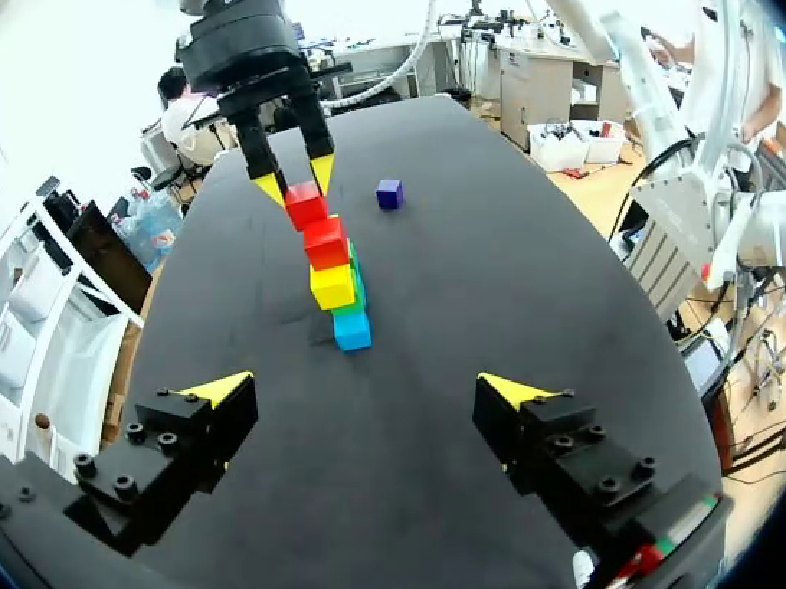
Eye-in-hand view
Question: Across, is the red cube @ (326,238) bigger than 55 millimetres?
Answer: Nope.

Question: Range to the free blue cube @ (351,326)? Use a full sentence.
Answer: Looking through the camera, the free blue cube @ (351,326) is about 280 millimetres away.

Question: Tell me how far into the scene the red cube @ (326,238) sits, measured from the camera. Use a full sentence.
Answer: Measured from the camera, the red cube @ (326,238) is 239 millimetres away.

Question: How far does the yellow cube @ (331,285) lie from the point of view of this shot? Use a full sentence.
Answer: Measured from the camera, the yellow cube @ (331,285) is 244 millimetres away.

